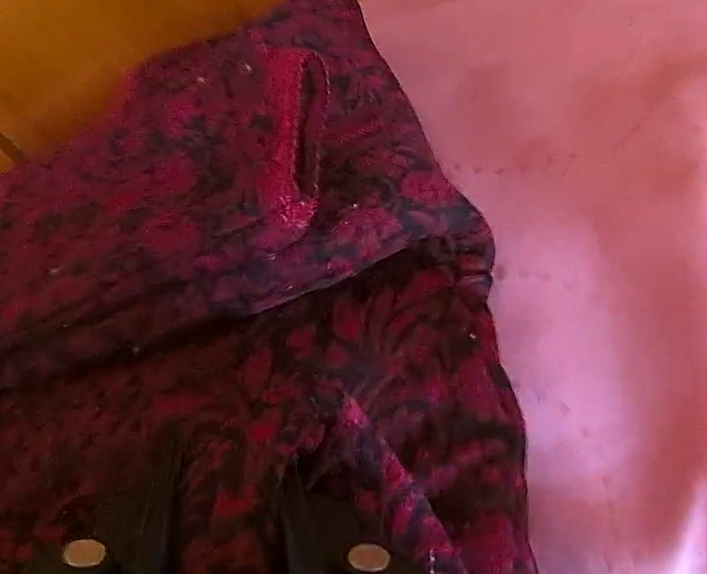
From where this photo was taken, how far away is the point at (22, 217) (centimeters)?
20.1 cm, roughly.

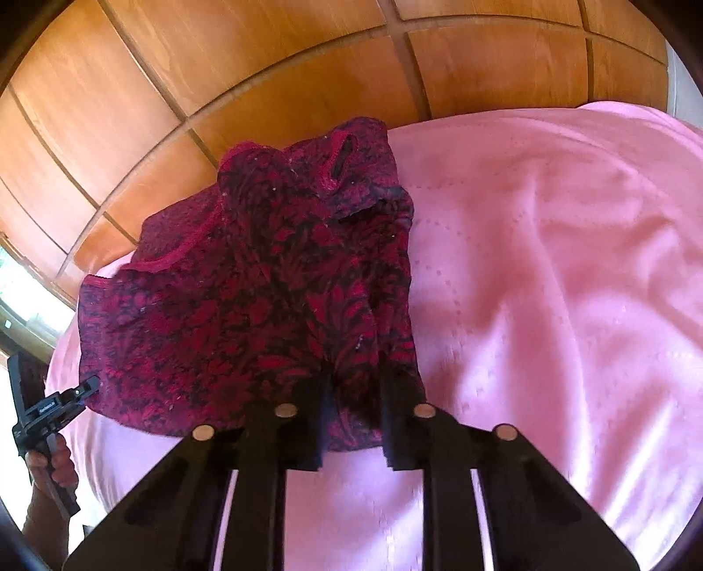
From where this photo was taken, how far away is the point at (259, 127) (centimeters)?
38.4 cm, roughly.

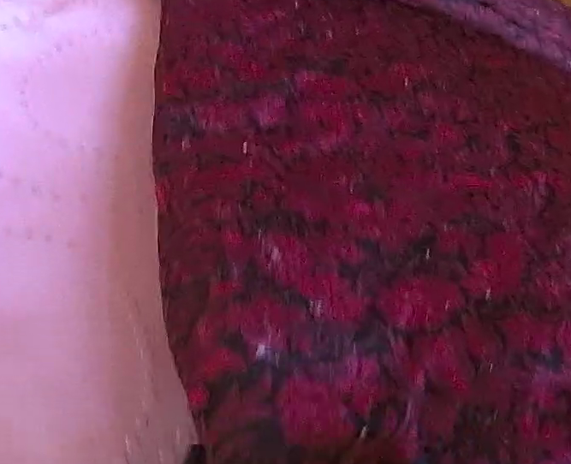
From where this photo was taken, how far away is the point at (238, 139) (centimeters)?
17.9 cm, roughly.

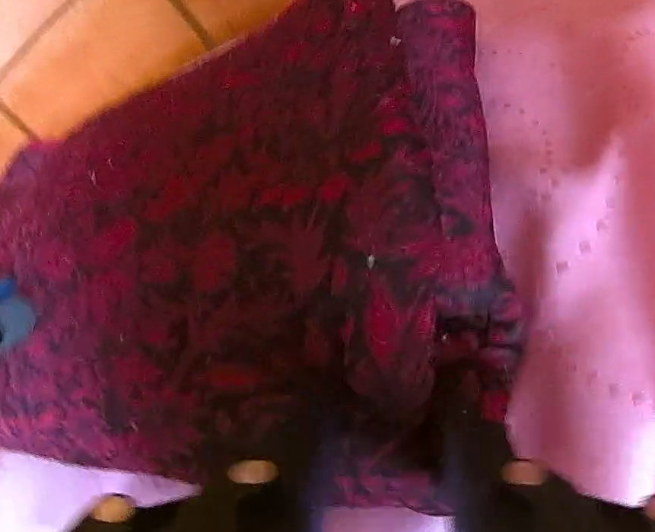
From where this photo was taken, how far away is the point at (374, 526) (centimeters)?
13.6 cm, roughly.

